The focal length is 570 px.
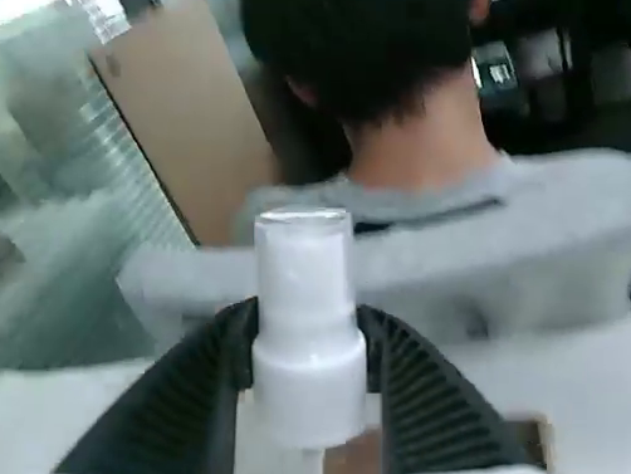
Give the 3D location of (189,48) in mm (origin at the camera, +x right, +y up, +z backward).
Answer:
(-221, 330, -1008)

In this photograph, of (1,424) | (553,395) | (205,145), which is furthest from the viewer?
(205,145)

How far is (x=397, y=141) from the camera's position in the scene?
444 mm

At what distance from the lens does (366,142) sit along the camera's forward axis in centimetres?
45.7

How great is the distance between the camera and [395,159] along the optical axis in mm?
451

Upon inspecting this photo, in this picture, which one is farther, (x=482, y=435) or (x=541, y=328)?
(x=541, y=328)

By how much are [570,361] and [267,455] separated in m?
0.264

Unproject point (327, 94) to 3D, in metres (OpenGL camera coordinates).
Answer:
(0.009, 0.108, -0.432)

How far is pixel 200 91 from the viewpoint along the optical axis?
103.1cm

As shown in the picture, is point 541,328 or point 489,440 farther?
point 541,328

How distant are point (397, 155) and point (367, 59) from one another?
0.081 metres

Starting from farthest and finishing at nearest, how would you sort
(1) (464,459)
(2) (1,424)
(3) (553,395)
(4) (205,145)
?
1. (4) (205,145)
2. (2) (1,424)
3. (3) (553,395)
4. (1) (464,459)

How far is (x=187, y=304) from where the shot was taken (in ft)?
1.324

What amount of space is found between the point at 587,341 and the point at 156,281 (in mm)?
347

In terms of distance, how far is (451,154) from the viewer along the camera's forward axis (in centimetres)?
44.1

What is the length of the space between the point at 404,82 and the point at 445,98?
3.7cm

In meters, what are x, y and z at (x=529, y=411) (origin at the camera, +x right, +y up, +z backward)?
(0.164, -0.134, -0.429)

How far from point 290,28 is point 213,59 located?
2.233ft

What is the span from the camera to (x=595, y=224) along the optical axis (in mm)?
362

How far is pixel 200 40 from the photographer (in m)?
1.021

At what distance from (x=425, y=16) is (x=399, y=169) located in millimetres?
117

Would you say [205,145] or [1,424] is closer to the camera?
[1,424]

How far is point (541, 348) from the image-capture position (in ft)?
1.546
